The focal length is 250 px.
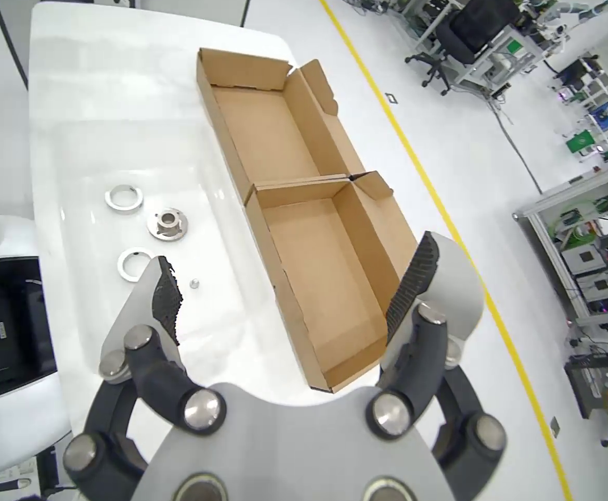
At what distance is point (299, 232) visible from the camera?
1.591 ft

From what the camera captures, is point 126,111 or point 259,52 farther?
point 259,52

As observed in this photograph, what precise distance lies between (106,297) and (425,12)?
5.038 metres

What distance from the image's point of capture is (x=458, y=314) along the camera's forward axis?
0.086 metres

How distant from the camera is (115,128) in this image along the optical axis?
39.6cm

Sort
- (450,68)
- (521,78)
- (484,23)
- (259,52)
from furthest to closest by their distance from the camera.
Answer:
1. (521,78)
2. (450,68)
3. (484,23)
4. (259,52)

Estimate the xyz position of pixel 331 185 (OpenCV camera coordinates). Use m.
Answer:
(0.047, -0.129, 0.494)

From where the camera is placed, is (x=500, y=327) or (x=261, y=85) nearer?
(x=261, y=85)

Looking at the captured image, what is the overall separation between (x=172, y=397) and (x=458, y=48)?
140.66 inches

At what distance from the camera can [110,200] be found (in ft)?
1.132

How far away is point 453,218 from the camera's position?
80.57 inches

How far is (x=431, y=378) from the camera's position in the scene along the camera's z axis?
0.227 ft

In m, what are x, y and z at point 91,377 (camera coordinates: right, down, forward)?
(-0.256, 0.153, 0.286)

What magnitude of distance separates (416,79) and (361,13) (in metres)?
1.120

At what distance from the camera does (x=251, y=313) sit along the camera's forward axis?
0.393 m

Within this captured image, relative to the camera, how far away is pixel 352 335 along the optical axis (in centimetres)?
45.6

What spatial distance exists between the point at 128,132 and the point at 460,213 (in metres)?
2.365

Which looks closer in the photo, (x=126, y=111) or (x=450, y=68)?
(x=126, y=111)

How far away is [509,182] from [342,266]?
3.278 metres

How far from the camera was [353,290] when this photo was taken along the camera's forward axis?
0.493m

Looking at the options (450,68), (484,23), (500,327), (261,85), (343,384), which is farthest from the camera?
(450,68)

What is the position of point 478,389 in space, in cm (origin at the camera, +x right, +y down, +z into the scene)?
(111.3, 89.9, 157.8)

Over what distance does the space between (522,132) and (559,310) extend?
2.658m
